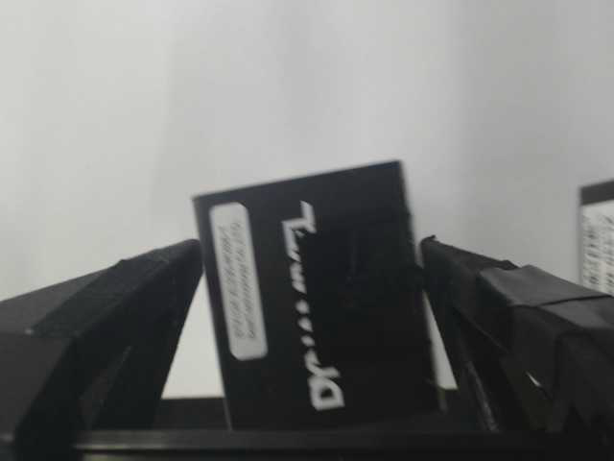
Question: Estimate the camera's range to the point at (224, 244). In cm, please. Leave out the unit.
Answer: 14.8

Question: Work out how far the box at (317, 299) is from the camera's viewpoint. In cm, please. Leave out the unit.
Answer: 14.7

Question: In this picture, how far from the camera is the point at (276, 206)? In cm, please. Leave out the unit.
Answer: 14.7

